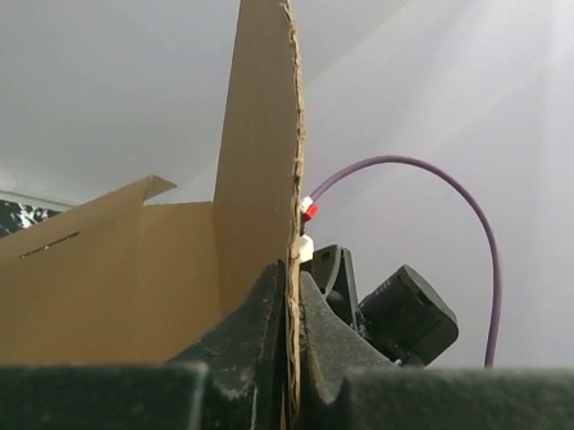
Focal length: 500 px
What's the depth of the point at (55,26) in this frame, in m? Return JSON. Answer: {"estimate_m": 0.57}
quick check: the point at (532,7) or the point at (355,50) closer to cam? Return JSON. Answer: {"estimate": "point at (532,7)"}
Distance between the point at (355,50) and the point at (420,374) please
In m, please. Return JSON. Answer: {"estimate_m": 0.91}
What's the z-distance of the point at (497,252) from the camera, in m? Return JSON. Answer: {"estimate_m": 0.73}
Which is further off, the point at (19,88) or the point at (446,22)? Return JSON. Answer: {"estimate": "point at (446,22)"}
Using depth, how far is the point at (497,252) from the point at (55,26), in m? Return JSON. Answer: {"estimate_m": 0.65}
